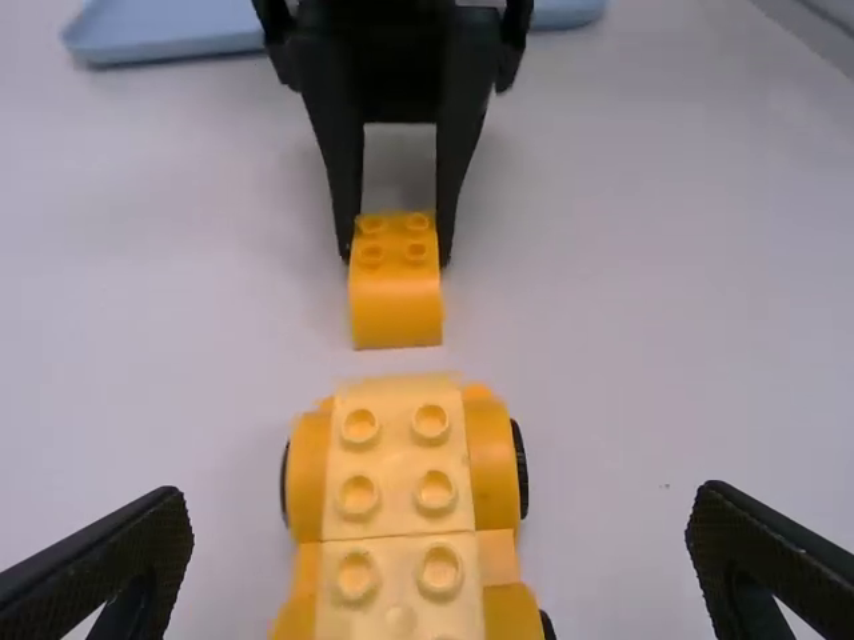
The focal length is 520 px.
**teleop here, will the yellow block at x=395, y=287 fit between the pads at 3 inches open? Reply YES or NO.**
YES

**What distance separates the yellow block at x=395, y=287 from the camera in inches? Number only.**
7.0

